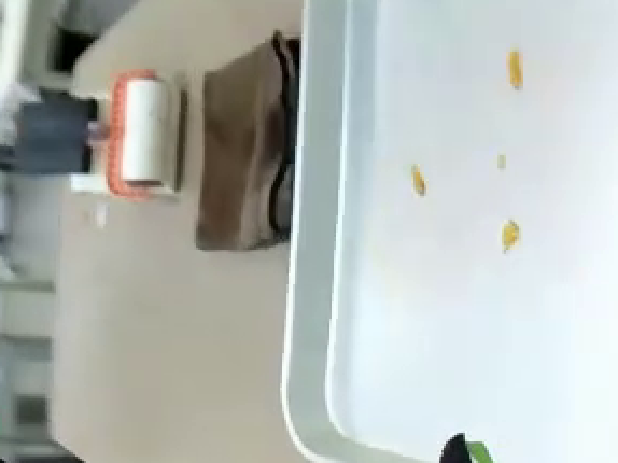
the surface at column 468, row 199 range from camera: 0.421 meters
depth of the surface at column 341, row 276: 0.514 meters
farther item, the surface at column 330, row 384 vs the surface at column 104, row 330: the surface at column 104, row 330
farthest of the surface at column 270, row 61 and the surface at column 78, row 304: the surface at column 78, row 304
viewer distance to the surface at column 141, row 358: 0.820 meters
